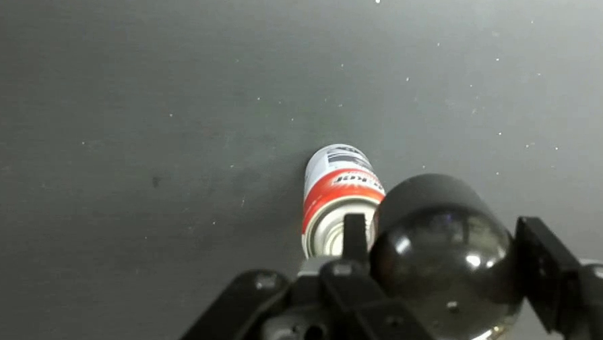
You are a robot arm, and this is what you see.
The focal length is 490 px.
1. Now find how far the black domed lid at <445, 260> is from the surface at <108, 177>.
around 309 mm
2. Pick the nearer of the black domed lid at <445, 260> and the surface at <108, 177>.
the black domed lid at <445, 260>
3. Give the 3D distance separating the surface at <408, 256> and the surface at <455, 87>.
around 253 mm
